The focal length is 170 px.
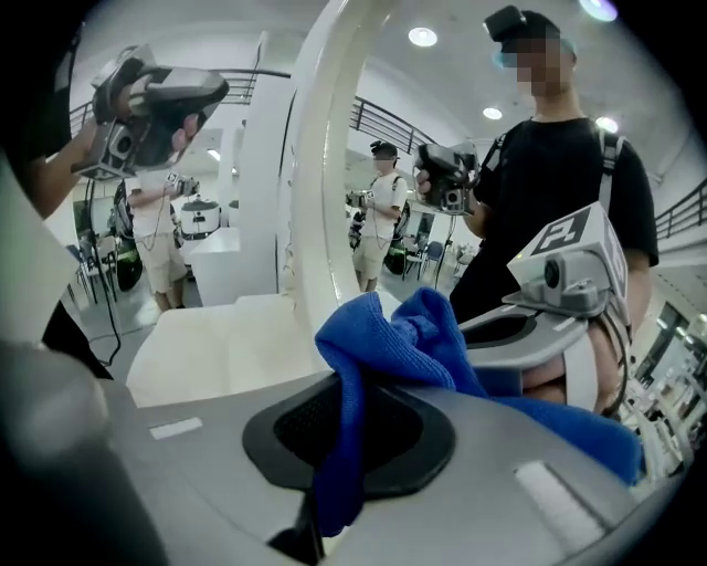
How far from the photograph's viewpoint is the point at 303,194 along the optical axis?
0.192 meters

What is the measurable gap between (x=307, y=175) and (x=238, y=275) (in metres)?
1.146

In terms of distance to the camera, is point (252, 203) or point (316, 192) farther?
point (252, 203)

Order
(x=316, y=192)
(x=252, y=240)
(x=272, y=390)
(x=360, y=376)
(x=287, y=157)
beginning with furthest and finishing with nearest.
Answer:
1. (x=252, y=240)
2. (x=287, y=157)
3. (x=316, y=192)
4. (x=360, y=376)
5. (x=272, y=390)

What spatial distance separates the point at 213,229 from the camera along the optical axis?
182.5cm

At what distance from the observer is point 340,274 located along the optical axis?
0.201 m

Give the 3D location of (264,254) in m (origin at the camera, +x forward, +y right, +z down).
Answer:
(1.068, -0.610, -0.220)

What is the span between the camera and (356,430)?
0.083 meters

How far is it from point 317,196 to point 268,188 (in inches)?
39.21

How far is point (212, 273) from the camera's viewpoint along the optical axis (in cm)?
95.6

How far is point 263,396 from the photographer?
0.209 feet

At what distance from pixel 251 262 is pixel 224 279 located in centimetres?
23.2

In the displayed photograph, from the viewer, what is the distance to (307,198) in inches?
7.63

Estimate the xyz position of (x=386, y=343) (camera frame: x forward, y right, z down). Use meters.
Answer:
(0.088, 0.018, 0.031)

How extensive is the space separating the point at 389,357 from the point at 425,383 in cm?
2.7

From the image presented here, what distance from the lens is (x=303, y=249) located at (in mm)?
200

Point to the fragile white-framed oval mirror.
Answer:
(322, 189)

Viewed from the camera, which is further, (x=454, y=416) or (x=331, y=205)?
(x=331, y=205)

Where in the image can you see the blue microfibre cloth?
(398, 337)
